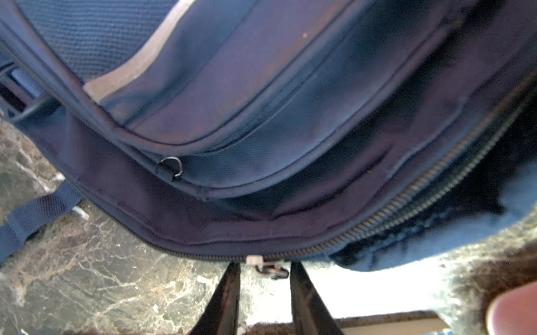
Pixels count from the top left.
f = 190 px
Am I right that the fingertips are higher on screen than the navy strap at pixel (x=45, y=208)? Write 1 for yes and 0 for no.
0
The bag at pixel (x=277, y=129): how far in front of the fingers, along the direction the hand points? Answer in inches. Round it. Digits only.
1
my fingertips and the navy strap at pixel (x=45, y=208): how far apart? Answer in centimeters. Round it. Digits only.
18
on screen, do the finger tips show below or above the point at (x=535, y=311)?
above
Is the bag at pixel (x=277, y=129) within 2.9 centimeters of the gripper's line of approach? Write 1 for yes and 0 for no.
0
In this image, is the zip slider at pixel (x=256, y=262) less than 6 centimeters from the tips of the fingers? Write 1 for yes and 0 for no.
1
